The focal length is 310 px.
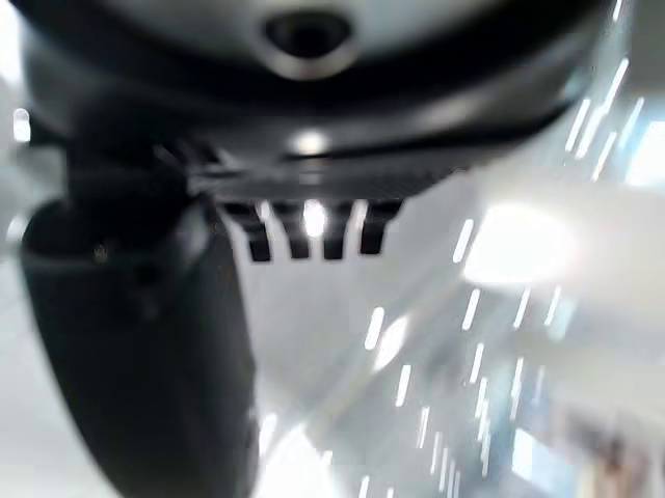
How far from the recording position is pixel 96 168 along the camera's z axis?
6.7 centimetres

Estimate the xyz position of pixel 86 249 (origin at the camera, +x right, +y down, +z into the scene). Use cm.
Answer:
(-5.6, -0.2, 7.2)

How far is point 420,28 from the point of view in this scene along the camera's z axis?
0.198ft

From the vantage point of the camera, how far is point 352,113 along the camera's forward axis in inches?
2.48

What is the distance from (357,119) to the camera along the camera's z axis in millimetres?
63

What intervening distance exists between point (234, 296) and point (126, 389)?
0.122 feet

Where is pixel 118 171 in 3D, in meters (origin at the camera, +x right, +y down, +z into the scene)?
(-0.046, -0.019, 0.068)

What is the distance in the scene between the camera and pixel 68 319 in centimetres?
7.7

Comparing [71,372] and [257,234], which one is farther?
[257,234]

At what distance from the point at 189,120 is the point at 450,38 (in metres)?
0.053

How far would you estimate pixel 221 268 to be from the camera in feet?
0.290

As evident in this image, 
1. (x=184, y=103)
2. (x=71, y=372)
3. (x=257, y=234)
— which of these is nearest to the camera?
(x=184, y=103)

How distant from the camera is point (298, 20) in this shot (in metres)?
0.060

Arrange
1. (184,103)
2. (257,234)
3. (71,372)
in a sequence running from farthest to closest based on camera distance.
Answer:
(257,234), (71,372), (184,103)

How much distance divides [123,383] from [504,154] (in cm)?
11.1

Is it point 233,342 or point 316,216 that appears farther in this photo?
point 316,216

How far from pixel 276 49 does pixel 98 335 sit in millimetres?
77

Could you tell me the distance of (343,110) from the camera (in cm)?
6.3

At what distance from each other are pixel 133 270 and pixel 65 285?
1.7cm

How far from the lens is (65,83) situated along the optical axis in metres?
0.061

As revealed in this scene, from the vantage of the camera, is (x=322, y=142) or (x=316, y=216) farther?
(x=316, y=216)

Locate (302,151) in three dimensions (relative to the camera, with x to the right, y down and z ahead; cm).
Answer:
(-0.6, -2.3, 6.7)
